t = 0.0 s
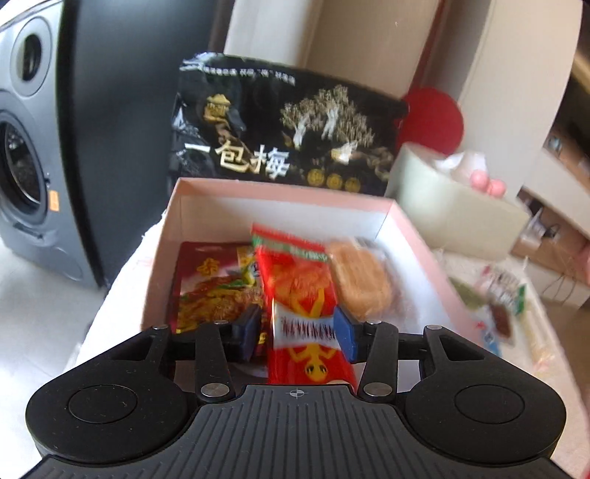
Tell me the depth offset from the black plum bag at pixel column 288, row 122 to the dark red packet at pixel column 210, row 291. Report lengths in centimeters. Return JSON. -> {"result_cm": -7.5}
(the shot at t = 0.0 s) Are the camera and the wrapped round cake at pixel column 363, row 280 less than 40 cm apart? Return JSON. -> {"result": true}
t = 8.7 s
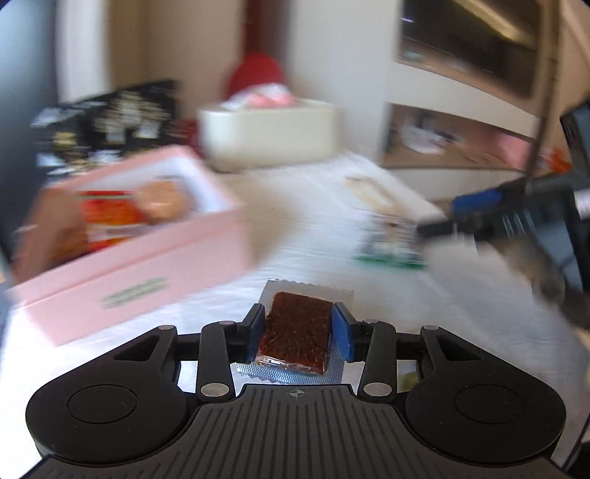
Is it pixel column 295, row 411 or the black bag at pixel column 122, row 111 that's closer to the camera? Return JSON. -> {"result": "pixel column 295, row 411"}
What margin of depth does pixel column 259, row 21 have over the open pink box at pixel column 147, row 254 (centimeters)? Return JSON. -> {"result_cm": 73.7}
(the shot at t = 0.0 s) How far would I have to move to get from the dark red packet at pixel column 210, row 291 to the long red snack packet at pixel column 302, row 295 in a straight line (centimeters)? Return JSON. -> {"result_cm": 6.3}
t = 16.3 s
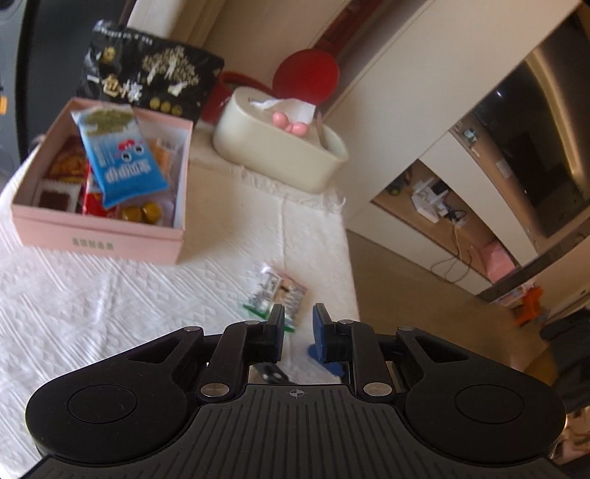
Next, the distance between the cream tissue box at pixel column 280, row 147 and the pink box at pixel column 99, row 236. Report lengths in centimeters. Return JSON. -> {"result_cm": 30.7}
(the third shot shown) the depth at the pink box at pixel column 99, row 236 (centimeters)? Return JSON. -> {"result_cm": 22.3}
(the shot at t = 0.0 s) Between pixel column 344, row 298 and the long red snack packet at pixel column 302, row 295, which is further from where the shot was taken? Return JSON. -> {"result": "pixel column 344, row 298"}
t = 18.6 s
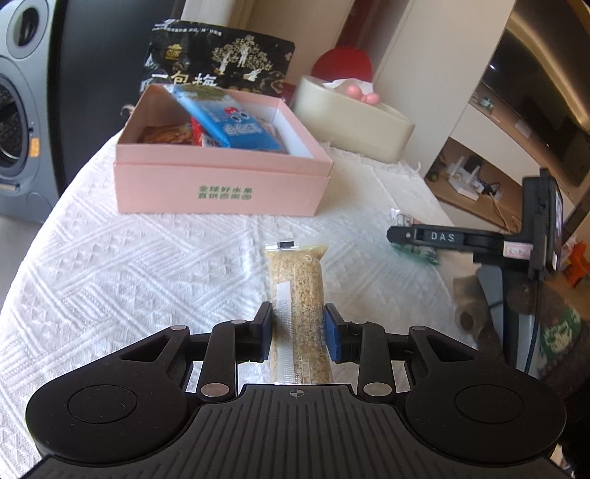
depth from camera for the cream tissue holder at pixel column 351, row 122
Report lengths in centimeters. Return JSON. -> {"result_cm": 44.0}
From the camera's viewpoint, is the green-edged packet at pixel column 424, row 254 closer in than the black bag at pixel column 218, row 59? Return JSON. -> {"result": true}
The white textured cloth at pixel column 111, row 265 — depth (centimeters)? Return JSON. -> {"result_cm": 17.4}
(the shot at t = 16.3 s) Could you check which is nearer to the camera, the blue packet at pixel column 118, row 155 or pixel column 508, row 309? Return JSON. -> {"result": "blue packet at pixel column 118, row 155"}
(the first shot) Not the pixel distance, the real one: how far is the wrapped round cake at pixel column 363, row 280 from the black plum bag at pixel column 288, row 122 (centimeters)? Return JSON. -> {"result_cm": 16.7}
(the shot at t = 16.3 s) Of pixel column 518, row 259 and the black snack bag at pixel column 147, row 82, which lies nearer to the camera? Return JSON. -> {"result": "black snack bag at pixel column 147, row 82"}
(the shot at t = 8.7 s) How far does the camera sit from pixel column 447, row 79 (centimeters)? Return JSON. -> {"result_cm": 105.0}
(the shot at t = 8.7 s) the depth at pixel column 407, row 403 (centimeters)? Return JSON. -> {"result_cm": 5.5}
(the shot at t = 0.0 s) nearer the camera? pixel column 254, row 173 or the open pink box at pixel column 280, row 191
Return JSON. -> {"result": "open pink box at pixel column 280, row 191"}
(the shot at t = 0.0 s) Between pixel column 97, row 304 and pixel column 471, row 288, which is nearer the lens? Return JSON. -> {"result": "pixel column 471, row 288"}
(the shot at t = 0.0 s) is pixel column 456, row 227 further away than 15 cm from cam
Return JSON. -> {"result": true}
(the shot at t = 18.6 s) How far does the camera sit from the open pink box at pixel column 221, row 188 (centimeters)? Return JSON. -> {"result_cm": 23.1}
